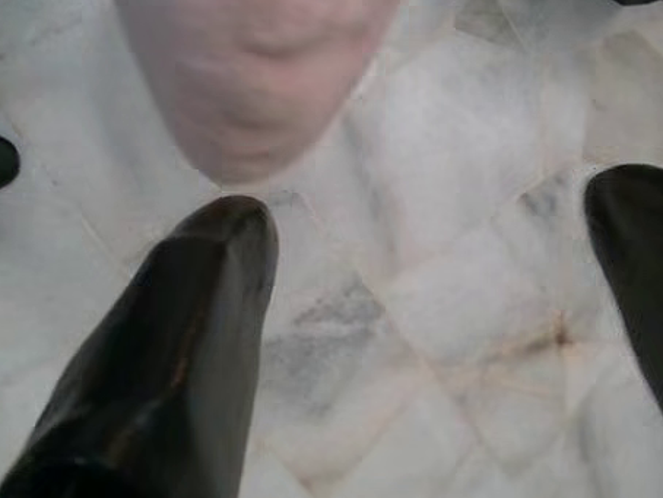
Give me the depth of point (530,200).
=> Roughly 0.921 meters
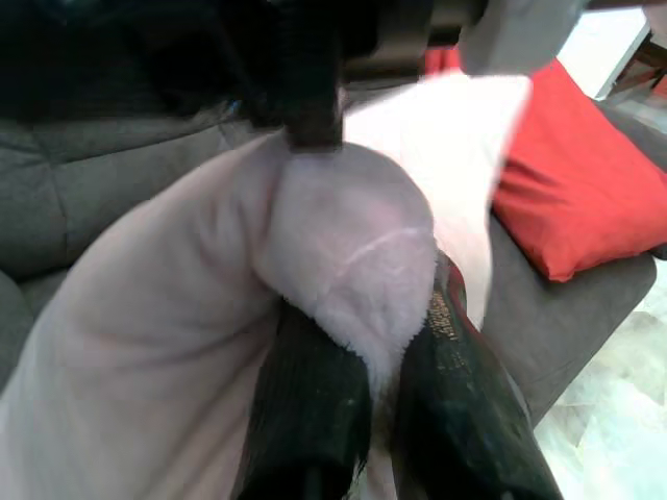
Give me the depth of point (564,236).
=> Roughly 0.630 meters
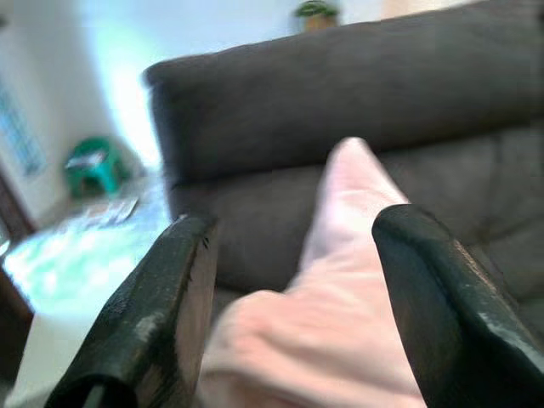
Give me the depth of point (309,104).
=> Roughly 0.517 meters
